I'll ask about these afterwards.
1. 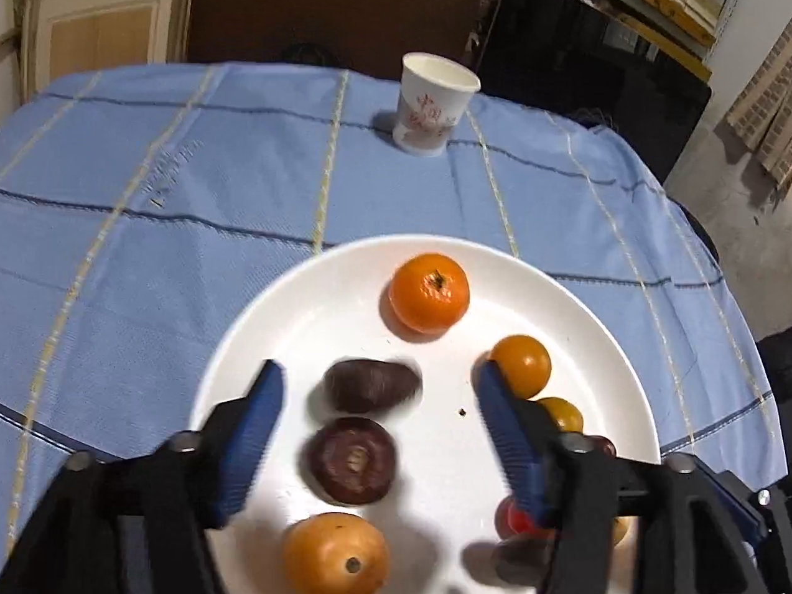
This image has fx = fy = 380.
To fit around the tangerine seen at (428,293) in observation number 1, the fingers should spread 4.6 centimetres.
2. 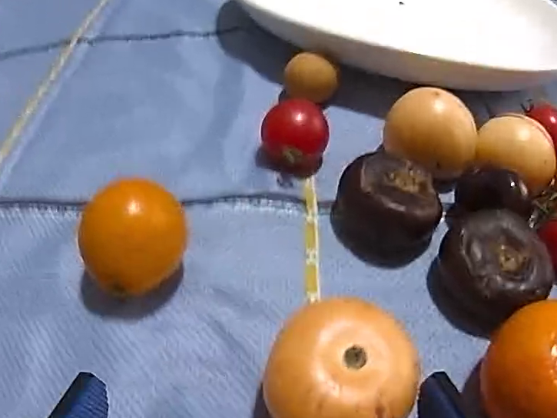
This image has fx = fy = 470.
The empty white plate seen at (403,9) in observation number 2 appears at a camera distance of 30.8 centimetres.
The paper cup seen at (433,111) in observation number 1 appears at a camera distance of 31.0 centimetres.
